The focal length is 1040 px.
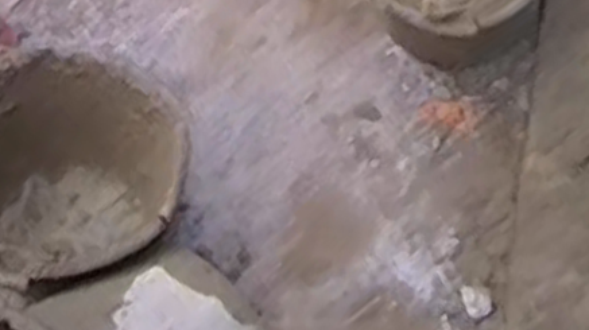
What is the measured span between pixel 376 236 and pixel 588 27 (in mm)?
407

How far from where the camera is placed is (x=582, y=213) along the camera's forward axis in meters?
1.313

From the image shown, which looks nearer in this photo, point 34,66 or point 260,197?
point 34,66

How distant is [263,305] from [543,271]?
0.347m

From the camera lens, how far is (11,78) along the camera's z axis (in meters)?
1.203

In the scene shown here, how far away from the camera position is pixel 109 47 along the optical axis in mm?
1424

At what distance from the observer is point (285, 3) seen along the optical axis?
146.3 centimetres

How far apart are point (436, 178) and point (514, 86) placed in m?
0.165

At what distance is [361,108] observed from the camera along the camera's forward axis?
141.7 centimetres

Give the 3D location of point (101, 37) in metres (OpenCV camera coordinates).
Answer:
(-0.268, -0.178, 1.431)

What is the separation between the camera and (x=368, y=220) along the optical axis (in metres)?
1.366

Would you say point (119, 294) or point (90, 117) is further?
point (90, 117)

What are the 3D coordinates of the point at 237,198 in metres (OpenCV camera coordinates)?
(-0.075, 0.044, 1.365)

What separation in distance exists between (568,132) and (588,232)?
13.5 centimetres

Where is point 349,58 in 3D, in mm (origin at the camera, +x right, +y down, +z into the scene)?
(76, -147, 1437)

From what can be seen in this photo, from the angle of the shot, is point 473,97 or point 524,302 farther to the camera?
point 473,97

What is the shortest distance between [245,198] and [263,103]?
5.46 inches

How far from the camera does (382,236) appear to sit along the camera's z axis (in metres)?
1.356

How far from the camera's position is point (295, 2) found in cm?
146.4

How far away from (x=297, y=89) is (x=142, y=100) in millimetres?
278

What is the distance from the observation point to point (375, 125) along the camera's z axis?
141.1cm

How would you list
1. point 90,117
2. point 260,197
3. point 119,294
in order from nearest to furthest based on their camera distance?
point 119,294 < point 90,117 < point 260,197

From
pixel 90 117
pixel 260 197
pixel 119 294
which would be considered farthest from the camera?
pixel 260 197
